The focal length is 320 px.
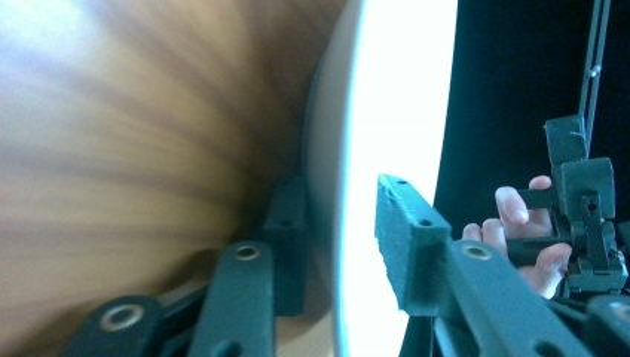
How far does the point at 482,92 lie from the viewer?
956 mm

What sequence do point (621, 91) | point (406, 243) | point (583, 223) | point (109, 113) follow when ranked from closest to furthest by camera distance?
point (109, 113), point (406, 243), point (583, 223), point (621, 91)

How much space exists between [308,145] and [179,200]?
4.0 centimetres

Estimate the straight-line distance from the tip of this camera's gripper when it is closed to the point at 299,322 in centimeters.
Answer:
4.8

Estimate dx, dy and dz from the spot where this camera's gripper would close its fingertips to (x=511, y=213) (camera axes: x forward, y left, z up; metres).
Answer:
(0.161, -0.159, -0.024)

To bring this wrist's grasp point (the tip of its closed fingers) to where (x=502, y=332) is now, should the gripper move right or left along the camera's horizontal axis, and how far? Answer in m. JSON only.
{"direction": "right", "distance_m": 0.017}

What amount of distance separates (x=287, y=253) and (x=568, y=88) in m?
1.14

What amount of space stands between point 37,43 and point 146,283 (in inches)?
1.65

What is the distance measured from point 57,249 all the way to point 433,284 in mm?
72

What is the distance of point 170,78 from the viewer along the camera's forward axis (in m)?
0.06

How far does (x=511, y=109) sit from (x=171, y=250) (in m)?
1.08

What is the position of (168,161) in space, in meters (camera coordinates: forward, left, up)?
(0.063, 0.028, 0.003)

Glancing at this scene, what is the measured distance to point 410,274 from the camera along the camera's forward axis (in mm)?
74

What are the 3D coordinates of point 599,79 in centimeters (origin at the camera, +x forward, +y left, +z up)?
(90.3, -81.0, 27.8)

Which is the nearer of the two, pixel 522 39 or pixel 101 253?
pixel 101 253

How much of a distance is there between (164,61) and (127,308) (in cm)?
4.2

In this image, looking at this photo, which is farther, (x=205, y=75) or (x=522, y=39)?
(x=522, y=39)

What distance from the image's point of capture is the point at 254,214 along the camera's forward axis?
82 millimetres

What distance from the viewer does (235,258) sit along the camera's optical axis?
64 millimetres

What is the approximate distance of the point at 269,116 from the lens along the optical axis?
9.3 cm

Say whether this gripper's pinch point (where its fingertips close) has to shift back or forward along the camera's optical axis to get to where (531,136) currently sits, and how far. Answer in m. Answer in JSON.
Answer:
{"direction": "forward", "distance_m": 0.803}

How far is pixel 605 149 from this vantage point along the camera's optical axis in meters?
0.90

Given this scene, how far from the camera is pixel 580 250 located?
0.22 metres

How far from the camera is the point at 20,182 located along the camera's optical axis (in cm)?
4.2

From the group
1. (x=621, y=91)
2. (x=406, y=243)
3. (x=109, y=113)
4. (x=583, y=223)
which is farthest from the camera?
(x=621, y=91)

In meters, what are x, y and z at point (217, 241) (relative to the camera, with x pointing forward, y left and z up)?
(0.080, 0.024, -0.016)

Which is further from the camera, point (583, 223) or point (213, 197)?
point (583, 223)
